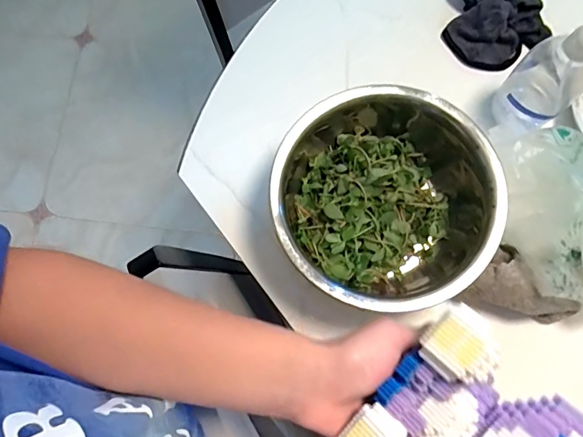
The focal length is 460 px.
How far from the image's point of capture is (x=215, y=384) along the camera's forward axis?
299 millimetres

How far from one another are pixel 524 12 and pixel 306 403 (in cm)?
59.8

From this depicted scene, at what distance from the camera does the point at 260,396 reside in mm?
303

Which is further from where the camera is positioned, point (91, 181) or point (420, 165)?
point (91, 181)

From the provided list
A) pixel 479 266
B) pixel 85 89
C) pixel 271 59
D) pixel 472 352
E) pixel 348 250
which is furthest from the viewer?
pixel 85 89

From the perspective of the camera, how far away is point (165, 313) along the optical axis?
309 millimetres

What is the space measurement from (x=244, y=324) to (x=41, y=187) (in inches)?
57.16

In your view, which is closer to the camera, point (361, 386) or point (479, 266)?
point (361, 386)

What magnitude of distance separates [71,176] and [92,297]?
134.6cm

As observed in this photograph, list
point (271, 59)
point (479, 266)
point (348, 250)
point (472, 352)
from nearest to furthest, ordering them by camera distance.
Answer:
point (472, 352)
point (479, 266)
point (348, 250)
point (271, 59)

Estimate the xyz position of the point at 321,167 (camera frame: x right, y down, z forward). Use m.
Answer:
(0.038, -0.064, 0.569)

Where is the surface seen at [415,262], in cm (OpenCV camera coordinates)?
(15.5, 5.5, 57.3)

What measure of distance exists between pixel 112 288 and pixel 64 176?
135.6 centimetres

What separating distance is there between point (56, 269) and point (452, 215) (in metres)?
0.45

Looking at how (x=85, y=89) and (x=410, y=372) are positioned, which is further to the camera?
(x=85, y=89)

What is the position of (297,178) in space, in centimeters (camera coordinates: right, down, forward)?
(0.7, -5.0, 57.0)

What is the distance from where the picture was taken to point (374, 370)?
0.30m

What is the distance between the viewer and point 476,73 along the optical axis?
0.63m

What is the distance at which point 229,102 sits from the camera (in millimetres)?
651

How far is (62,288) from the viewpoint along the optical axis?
0.987ft

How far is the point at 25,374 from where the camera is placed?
26.3 centimetres

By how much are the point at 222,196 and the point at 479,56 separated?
1.334ft

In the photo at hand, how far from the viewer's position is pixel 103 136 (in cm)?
145.3
